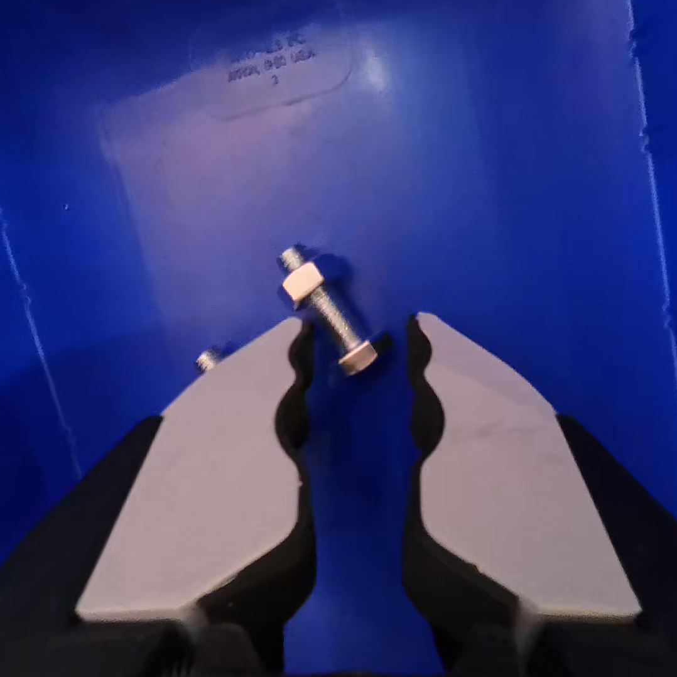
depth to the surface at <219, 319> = 15.4 cm
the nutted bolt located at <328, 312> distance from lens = 13.9 cm
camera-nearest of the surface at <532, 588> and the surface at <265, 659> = the surface at <532, 588>
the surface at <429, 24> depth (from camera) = 13.6 cm
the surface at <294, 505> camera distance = 7.4 cm
